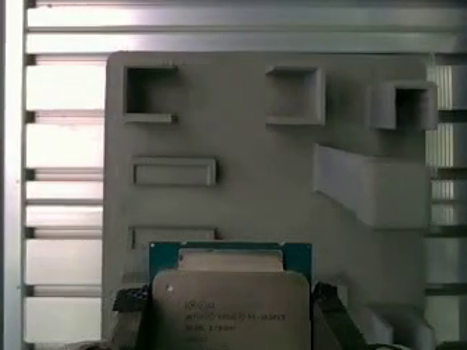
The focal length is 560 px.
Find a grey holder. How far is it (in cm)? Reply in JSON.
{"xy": [385, 191], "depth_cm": 23.5}
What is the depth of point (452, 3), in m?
0.384
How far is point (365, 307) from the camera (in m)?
0.370
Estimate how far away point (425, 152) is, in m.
0.376
